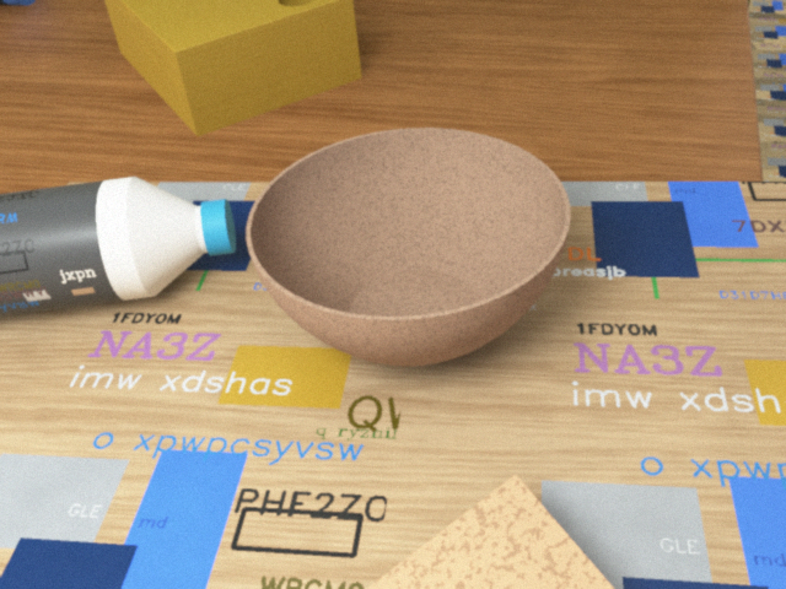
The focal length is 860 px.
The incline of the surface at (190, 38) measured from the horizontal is 1 deg.
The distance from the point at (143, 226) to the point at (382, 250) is 12.9 cm.
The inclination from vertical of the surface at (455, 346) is 27 deg.
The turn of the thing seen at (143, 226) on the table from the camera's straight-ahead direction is 88 deg.
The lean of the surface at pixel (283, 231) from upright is 23 deg.
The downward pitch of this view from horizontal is 41 deg.
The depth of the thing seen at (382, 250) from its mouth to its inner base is 6.7 cm.
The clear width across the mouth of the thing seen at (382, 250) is 15.0 cm.
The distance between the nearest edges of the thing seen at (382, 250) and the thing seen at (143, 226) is 3.2 cm.
